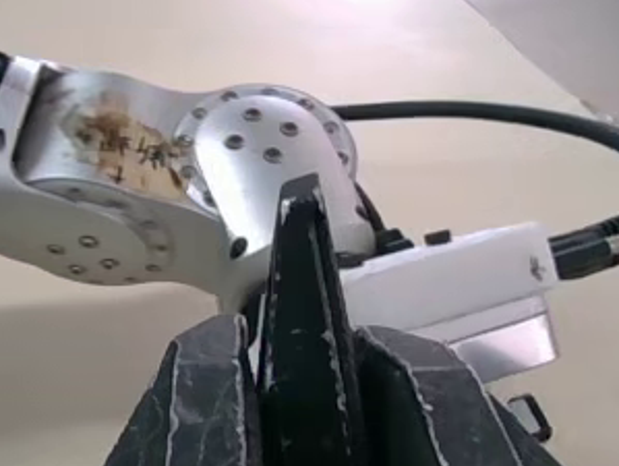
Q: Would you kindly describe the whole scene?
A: A silvery jointed robot arm with round, bolted joints stretches across the view in front of a plain pale background. Dark, scuffed gripper parts rise from the bottom edge, and a white housing with a dark cable attached sits at the right. A brownish stained patch with dark markings is visible on the arm.
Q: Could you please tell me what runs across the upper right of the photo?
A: A black cable
Q: Find the depth of the point at (x=1, y=450).
A: About 257 millimeters
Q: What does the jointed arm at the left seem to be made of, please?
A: It seems to be made of silvery metal.
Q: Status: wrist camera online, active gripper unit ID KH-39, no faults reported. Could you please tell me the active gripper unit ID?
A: KH-39
